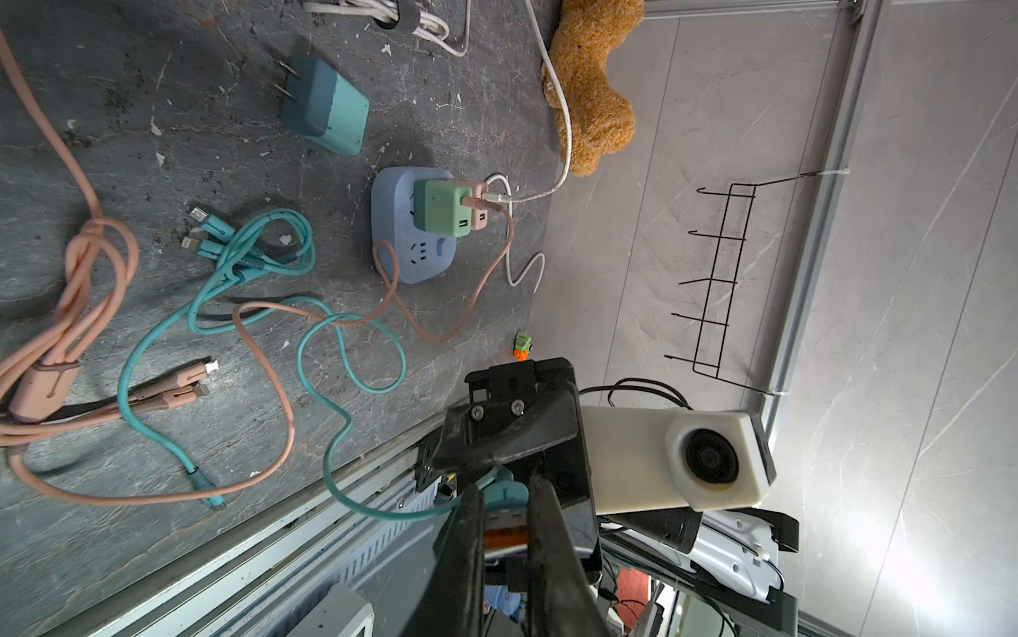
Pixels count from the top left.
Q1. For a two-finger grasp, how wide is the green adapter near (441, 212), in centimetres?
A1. 5.0 centimetres

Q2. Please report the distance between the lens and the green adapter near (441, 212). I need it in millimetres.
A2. 299 millimetres

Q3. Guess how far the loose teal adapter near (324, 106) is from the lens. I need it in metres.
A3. 0.223 metres

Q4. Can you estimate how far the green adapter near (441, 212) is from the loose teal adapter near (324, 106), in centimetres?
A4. 10.5 centimetres

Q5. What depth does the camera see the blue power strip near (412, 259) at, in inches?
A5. 12.8 inches

